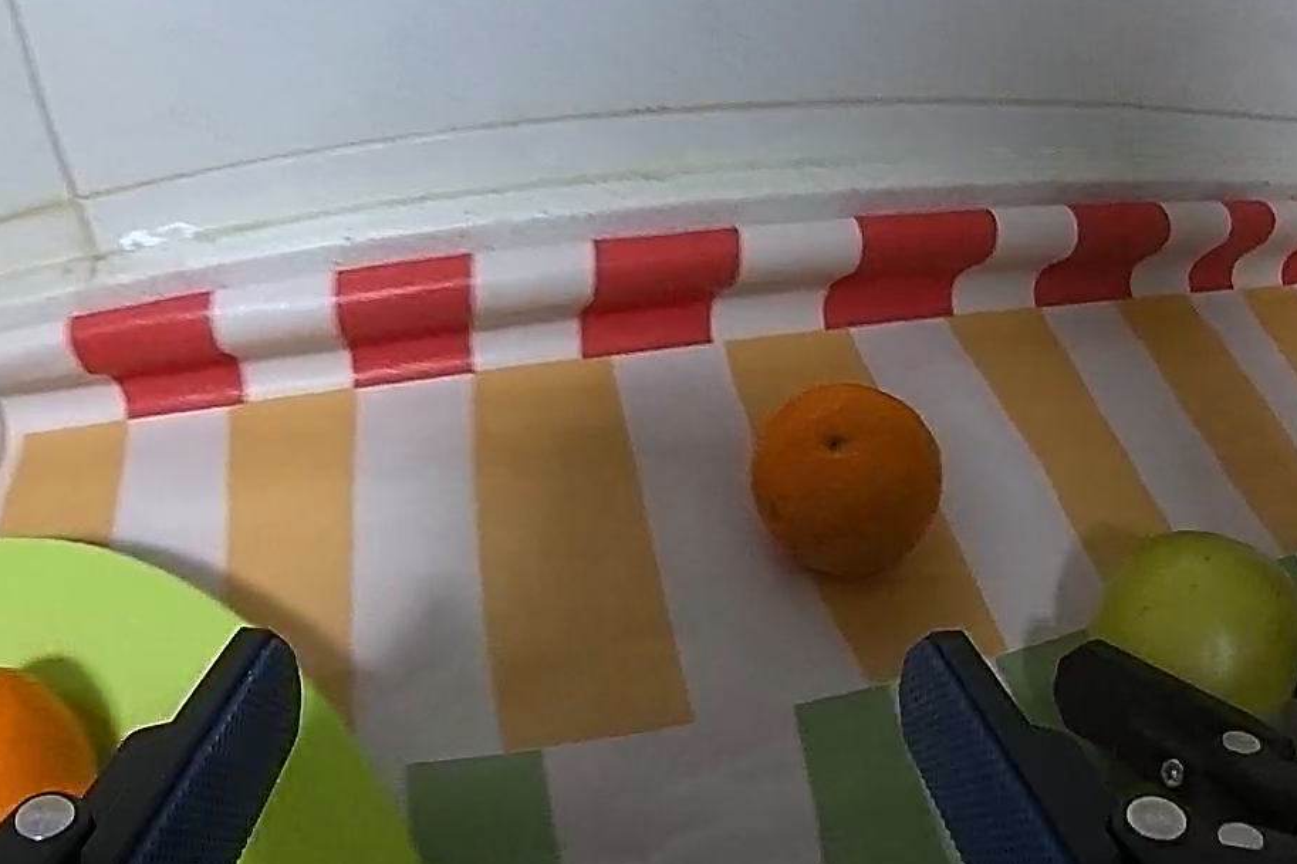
In a mirror-image copy of this picture, where would the small orange fruit at pixel 841,462 be relative to the large yellow-green round fruit at pixel 1196,604: left or right?

right

Rotate the picture so its left edge becomes the top. Is the small orange fruit at pixel 841,462 now below or above the large yellow-green round fruit at pixel 1196,604?

above

